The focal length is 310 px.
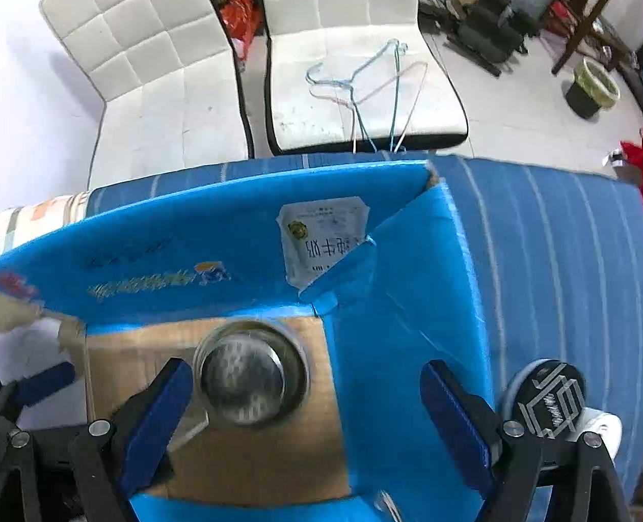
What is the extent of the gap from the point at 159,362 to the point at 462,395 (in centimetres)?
21.2

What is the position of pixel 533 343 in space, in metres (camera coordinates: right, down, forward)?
(0.168, 0.062, 0.200)

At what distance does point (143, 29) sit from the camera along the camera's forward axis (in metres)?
0.50

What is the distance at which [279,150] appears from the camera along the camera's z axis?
22.34 inches

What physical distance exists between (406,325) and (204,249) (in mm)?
101

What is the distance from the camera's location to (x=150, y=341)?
0.689 ft

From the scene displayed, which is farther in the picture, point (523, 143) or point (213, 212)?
point (523, 143)

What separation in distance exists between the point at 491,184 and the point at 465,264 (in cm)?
16.1

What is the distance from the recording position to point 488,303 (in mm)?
207

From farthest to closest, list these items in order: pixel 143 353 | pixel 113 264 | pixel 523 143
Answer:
pixel 523 143 > pixel 143 353 > pixel 113 264

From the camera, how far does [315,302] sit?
0.20 meters

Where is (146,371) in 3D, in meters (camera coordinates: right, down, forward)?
(-0.136, 0.085, 0.206)

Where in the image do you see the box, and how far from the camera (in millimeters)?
[389, 317], 147 millimeters

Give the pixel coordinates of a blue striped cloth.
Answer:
(552, 256)

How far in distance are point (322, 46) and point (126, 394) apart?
77.0 centimetres

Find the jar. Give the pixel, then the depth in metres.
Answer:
(246, 379), 0.148 metres

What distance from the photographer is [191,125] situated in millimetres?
601

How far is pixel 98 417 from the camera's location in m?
0.20

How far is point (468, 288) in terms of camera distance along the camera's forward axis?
10.4 centimetres

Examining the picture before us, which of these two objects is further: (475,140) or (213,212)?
(475,140)
